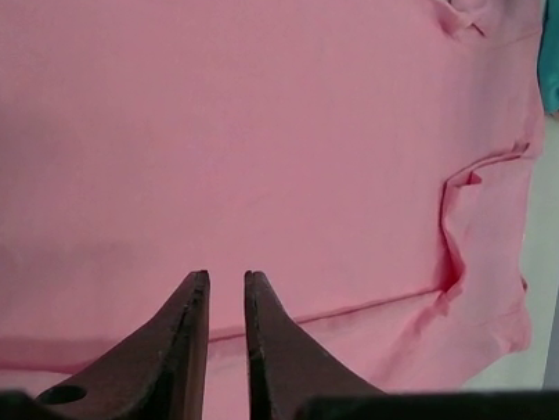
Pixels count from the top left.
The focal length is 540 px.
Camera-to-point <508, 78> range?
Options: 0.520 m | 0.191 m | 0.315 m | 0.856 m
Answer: 0.520 m
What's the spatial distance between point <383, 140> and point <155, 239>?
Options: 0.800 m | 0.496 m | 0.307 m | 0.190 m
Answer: 0.190 m
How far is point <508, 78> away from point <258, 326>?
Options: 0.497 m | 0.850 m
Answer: 0.497 m
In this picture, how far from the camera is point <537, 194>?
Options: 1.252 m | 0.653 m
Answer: 0.653 m
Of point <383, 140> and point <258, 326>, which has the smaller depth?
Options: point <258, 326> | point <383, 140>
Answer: point <258, 326>
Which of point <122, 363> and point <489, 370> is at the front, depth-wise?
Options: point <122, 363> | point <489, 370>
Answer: point <122, 363>
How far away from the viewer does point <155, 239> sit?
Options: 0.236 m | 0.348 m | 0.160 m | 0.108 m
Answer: 0.236 m
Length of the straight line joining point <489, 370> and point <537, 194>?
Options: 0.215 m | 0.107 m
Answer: 0.215 m
